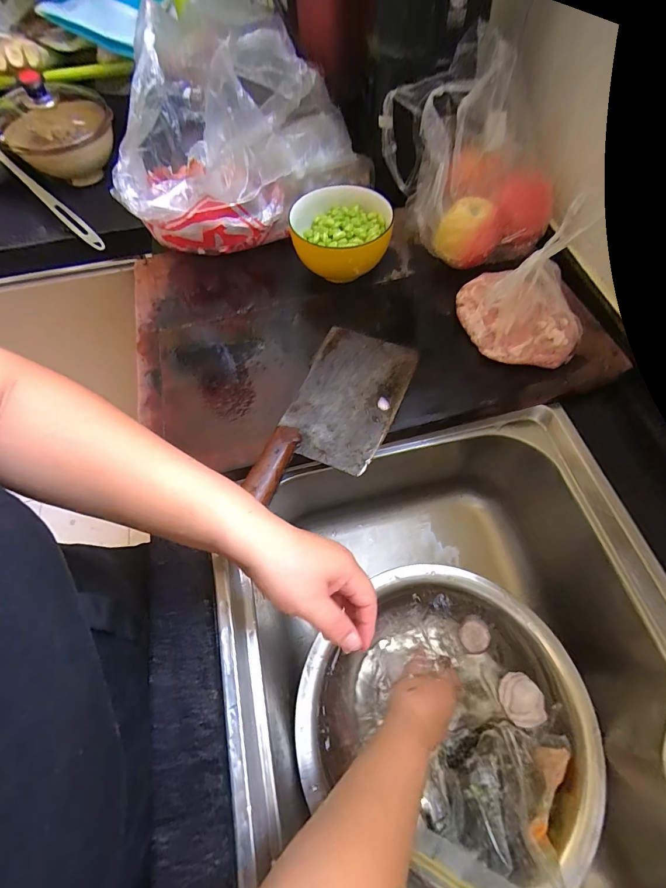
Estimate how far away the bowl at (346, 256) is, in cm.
50.4
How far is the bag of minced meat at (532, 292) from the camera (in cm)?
42.1
